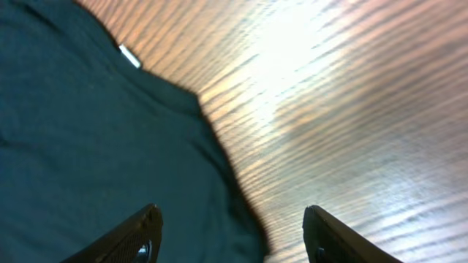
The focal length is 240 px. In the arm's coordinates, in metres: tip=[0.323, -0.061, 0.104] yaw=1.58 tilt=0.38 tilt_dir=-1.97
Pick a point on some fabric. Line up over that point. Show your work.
Fabric: pixel (111, 149)
Spot straight below the gripper: (279, 137)
Offset right in the image ≈ -0.192 m
Offset up in the image ≈ -0.038 m
Image right, in the arm's axes = (cos(yaw), sin(yaw)) = (cos(1.58), sin(1.58)) = (-0.009, 1.000)
Image up, in the arm's axes = (-sin(yaw), cos(yaw)) = (-1.000, -0.009)
Move = offset right · image right + offset up · image up = -0.192 · (-0.009, 1.000) + (-0.038) · (-1.000, -0.009) = (0.040, -0.192) m
Target = tip + move = (0.323, -0.061) + (0.040, -0.192) = (0.363, -0.253) m
Distance to move = √(0.040² + (-0.192)²) = 0.196 m
Lined up to begin with (within 0.02 m)? 0.196 ≥ 0.02, so no
